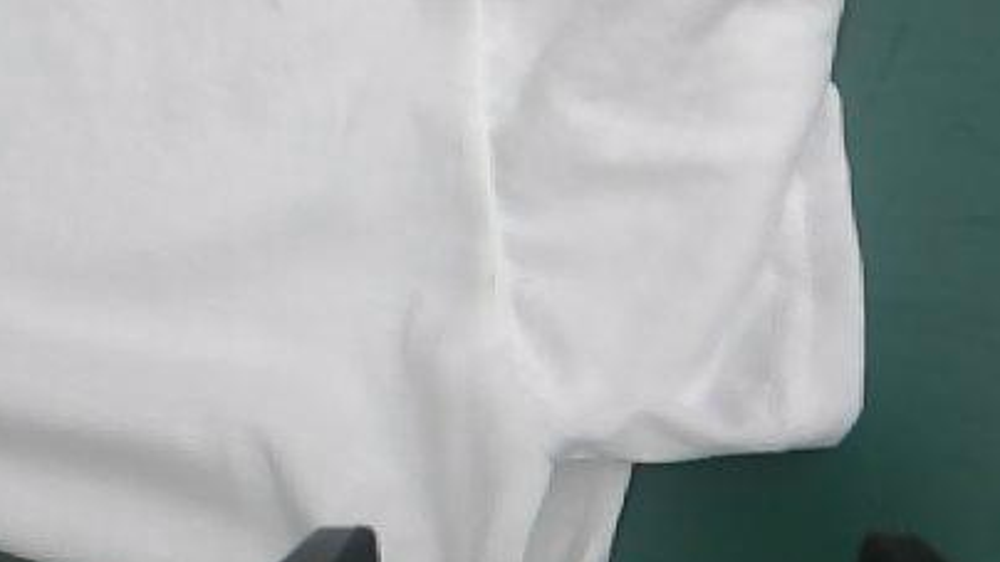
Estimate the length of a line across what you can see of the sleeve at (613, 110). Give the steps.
Actual size ≈ 8.3 cm
Endpoints: (486, 110), (837, 110)
Size in pixels = 837 - 486 = 351 px
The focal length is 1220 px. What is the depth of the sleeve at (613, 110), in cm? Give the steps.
Depth = focal length · actual size / size in pixels = 1220 · 8.3 / 351 = 28.8 cm
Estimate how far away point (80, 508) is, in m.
0.302
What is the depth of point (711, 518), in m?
0.285
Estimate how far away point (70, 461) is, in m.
0.303
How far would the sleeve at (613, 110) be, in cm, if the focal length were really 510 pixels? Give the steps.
Depth = focal length · actual size / size in pixels = 510 · 8.3 / 351 = 12.1 cm
